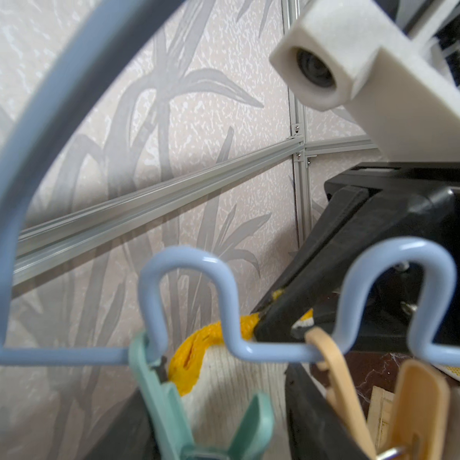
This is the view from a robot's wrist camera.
L/R offset to the green clip located at (162, 398) from the tips?
left: 0.7 in
Whether the beige clip located at (343, 401) is to the gripper's right.
A. Yes B. No
A
